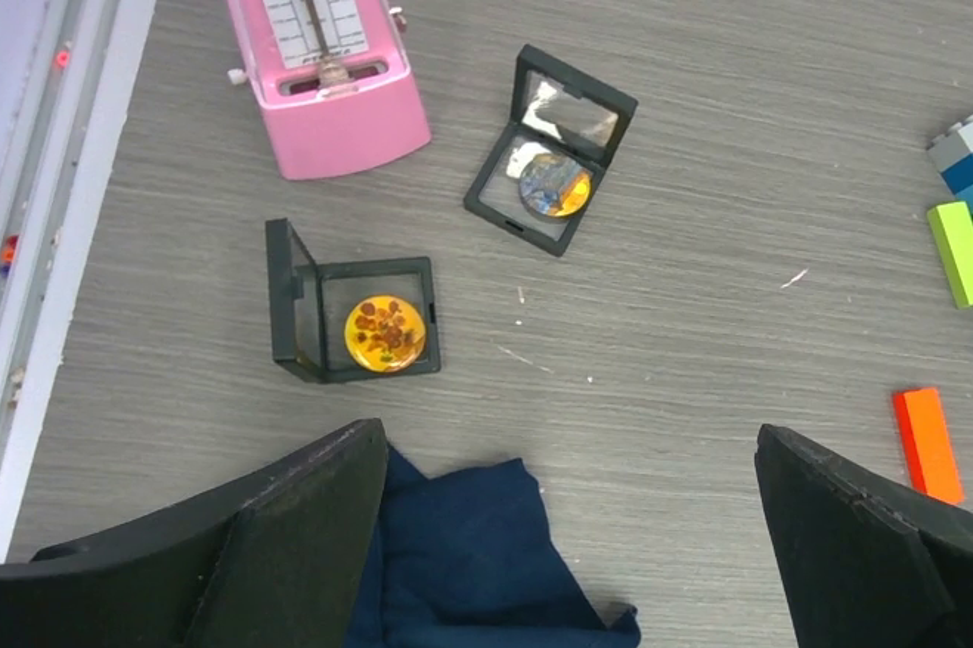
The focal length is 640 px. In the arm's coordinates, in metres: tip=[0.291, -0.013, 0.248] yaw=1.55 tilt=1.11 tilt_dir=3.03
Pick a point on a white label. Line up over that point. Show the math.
White label: at (347, 45)
Where the gripper would land: (502, 476)
Offset right in the image ≈ -0.087 m
Offset up in the image ≈ 0.208 m
Image right, in the arm's axes = (cos(yaw), sin(yaw)) = (cos(1.55), sin(1.55)) = (0.021, 1.000)
Image up, in the arm's axes = (-sin(yaw), cos(yaw)) = (-1.000, 0.021)
Move = offset right * image right + offset up * image up = -0.087 * (0.021, 1.000) + 0.208 * (-1.000, 0.021) = (-0.210, -0.083) m
New position = tip + move = (0.291, -0.013) + (-0.210, -0.083) = (0.081, -0.096) m
Distance to move = sqrt((-0.210)^2 + (-0.083)^2) = 0.226 m
Lined up to begin with (within 0.02 m)? 0.226 >= 0.02, so no
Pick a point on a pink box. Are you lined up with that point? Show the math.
Pink box: at (343, 129)
Where the gripper would land: (502, 476)
Offset right in the image ≈ -0.095 m
Offset up in the image ≈ 0.187 m
Image right, in the arm's axes = (cos(yaw), sin(yaw)) = (cos(1.55), sin(1.55)) = (0.021, 1.000)
Image up, in the arm's axes = (-sin(yaw), cos(yaw)) = (-1.000, 0.021)
Move = offset right * image right + offset up * image up = -0.095 * (0.021, 1.000) + 0.187 * (-1.000, 0.021) = (-0.189, -0.091) m
New position = tip + move = (0.291, -0.013) + (-0.189, -0.091) = (0.102, -0.104) m
Distance to move = sqrt((-0.189)^2 + (-0.091)^2) = 0.210 m
Lined up (within 0.02 m)? 0.210 >= 0.02, so no
